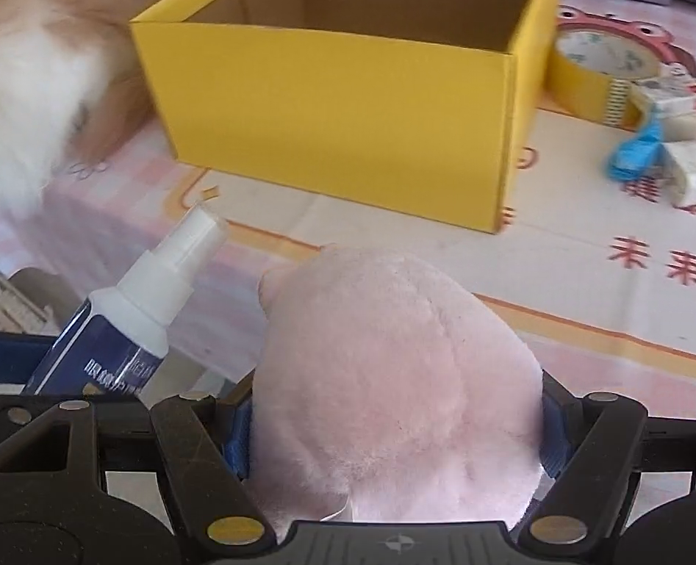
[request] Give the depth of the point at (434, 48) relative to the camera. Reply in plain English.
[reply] The point at (434, 48) lies at roughly 0.232 metres from the camera.
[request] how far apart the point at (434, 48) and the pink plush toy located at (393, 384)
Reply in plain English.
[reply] A straight line from the point at (434, 48) to the pink plush toy located at (393, 384) would be 0.186 metres long.
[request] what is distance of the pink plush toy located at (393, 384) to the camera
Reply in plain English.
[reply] The scene depth at the pink plush toy located at (393, 384) is 0.098 metres.
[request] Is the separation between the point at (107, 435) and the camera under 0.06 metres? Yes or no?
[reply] No.
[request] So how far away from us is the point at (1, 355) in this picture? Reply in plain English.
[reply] The point at (1, 355) lies at roughly 0.159 metres from the camera.
